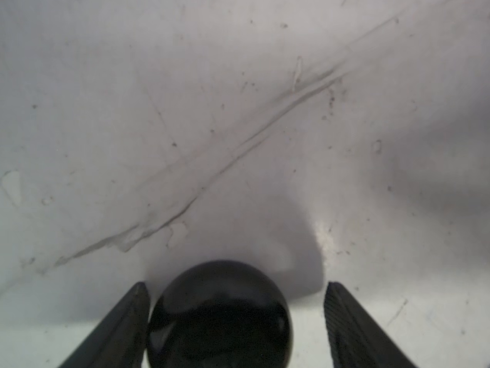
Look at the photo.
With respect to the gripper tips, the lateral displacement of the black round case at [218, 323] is 0.7 centimetres left.
